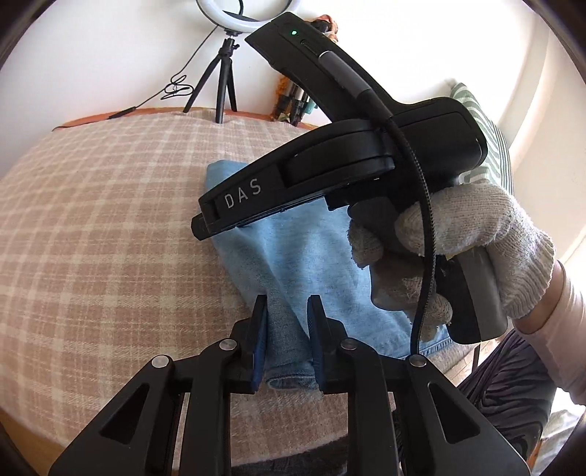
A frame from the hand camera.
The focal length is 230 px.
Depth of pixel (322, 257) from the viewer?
It's roughly 20.4 cm from the lens.
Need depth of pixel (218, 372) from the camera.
It's 6.1 cm away.
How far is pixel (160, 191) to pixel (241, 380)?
It comes to 22.2 cm.
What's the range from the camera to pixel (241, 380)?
Its depth is about 6.4 cm.
